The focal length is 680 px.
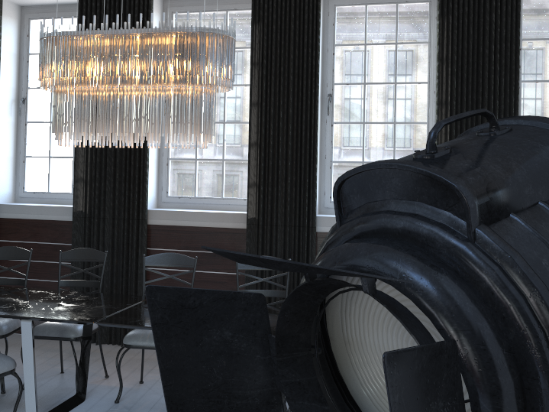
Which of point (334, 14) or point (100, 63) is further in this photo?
point (334, 14)

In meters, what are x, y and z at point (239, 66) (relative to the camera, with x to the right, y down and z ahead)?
(-0.32, -1.28, 6.17)

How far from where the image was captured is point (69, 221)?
6187mm

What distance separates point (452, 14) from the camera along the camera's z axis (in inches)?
211

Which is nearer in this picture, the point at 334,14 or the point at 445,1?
the point at 445,1

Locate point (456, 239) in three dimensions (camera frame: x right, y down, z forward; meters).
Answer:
(0.15, 0.03, 0.57)

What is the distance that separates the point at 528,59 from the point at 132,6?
3.43m

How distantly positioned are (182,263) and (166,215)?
1147 millimetres

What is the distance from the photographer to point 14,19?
653cm

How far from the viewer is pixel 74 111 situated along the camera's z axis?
4017mm

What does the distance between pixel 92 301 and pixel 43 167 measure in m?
2.75

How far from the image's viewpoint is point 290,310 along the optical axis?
643mm

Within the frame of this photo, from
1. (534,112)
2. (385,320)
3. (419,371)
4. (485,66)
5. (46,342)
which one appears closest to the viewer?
(419,371)

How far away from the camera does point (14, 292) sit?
4565mm

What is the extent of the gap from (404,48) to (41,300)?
3621mm

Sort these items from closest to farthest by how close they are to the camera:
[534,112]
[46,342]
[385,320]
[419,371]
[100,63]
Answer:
[419,371]
[385,320]
[100,63]
[534,112]
[46,342]

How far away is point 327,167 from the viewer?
236 inches

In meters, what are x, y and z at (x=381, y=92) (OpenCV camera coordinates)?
(0.93, -0.99, 5.91)

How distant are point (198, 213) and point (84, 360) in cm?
178

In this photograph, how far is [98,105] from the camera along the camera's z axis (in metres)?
3.98

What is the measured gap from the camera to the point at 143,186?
19.5 ft

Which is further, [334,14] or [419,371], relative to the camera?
[334,14]

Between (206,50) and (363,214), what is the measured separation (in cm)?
341
